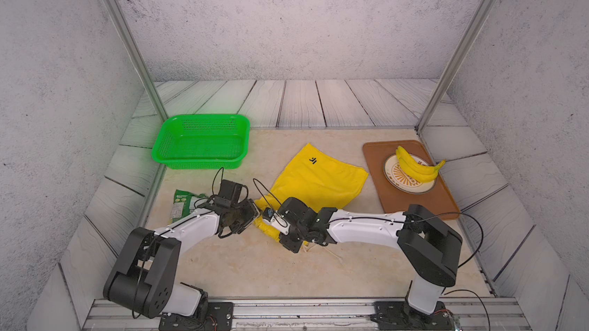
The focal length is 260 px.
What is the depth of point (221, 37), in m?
0.946
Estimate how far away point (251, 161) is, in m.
1.118
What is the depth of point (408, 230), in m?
0.501
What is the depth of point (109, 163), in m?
0.836
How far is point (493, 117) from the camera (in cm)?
85.0
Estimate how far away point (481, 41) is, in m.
0.897
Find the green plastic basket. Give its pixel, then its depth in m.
(182, 141), 1.180 m
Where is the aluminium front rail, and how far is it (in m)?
(470, 317), 0.754 m
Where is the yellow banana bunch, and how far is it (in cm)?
(428, 174), 100.6 cm
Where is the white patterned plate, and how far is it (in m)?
(394, 173), 1.058 m
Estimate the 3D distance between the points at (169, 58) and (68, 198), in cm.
58.7
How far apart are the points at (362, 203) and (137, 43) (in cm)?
100.7
